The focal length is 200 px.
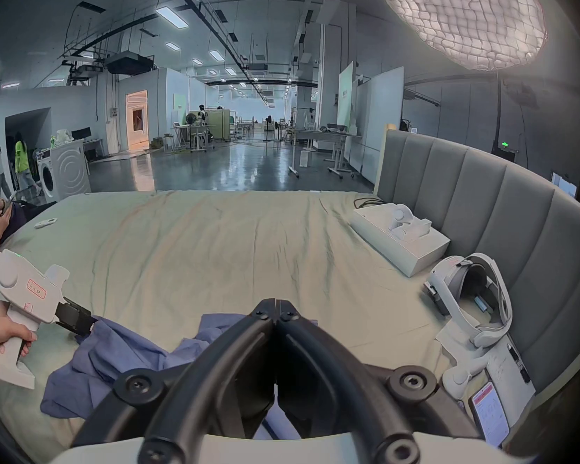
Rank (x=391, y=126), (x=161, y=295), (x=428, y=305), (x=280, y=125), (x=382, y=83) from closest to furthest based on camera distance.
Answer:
(x=161, y=295) → (x=428, y=305) → (x=391, y=126) → (x=382, y=83) → (x=280, y=125)

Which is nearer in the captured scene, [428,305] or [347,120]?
[428,305]

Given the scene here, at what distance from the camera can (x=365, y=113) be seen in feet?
10.00

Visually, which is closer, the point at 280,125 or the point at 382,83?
the point at 382,83

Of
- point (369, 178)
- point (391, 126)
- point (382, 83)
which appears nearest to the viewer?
point (391, 126)

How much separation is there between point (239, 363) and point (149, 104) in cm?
806.7

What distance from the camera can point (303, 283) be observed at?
43.4 cm

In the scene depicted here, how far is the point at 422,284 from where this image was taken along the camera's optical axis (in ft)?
1.44

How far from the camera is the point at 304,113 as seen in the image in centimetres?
592.8

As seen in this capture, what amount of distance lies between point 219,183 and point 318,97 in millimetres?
4297

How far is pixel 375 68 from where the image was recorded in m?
4.50

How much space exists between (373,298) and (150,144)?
7655 millimetres

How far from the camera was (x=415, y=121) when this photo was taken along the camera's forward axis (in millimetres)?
5339

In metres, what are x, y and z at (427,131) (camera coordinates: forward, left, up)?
(5.369, -4.922, 3.377)

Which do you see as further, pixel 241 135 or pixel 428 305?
pixel 241 135

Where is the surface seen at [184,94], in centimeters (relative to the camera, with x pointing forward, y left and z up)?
(532.1, 373.1, 494.7)

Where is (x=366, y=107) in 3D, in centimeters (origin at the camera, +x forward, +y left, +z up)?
(298.0, -143.0, 220.3)

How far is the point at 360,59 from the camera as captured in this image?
4.35 meters

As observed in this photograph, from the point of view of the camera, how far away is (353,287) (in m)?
0.43

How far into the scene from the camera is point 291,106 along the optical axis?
5932 millimetres

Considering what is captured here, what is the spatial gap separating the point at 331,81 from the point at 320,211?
5.82 m

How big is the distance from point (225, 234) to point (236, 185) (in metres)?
2.27

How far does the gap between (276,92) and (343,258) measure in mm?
7121
